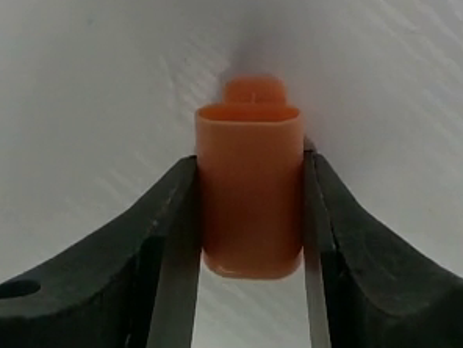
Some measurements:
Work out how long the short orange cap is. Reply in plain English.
It's 44 mm long.
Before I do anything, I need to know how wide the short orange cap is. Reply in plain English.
Best guess: 22 mm.
